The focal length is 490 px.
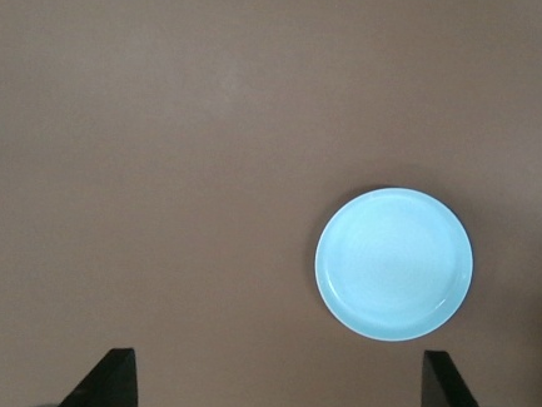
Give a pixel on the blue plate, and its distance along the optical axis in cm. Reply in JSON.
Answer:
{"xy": [393, 263], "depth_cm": 58.0}

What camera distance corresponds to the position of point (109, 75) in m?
0.60

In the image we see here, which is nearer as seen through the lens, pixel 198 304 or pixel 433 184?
pixel 433 184

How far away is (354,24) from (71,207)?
1.351 feet

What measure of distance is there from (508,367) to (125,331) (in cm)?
48.6

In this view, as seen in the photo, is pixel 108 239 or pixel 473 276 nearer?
pixel 473 276

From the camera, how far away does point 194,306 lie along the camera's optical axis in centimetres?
62.3

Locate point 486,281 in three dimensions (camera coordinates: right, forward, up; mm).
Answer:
(263, 575, -95)

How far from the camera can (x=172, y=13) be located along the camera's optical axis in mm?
580

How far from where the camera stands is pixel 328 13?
1.830ft

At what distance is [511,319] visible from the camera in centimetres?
57.7

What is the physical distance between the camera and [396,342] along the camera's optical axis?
0.60 meters

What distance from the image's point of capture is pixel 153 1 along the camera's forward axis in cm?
58.0

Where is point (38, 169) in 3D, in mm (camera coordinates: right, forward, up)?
(-288, 624, 42)

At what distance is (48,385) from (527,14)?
0.75 meters

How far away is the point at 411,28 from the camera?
54.9 cm

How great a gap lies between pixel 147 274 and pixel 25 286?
0.16 meters
